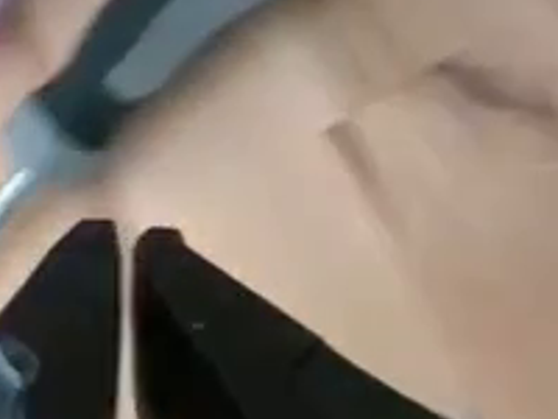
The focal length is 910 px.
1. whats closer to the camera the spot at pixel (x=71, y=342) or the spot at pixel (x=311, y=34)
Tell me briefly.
That would be the spot at pixel (x=71, y=342).
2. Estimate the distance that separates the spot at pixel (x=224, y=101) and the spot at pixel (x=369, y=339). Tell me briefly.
My estimate is 2.0 inches.
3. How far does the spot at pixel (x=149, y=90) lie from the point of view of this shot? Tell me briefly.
The depth is 7.0 inches.
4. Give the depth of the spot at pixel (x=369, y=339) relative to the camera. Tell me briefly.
6.8 inches.
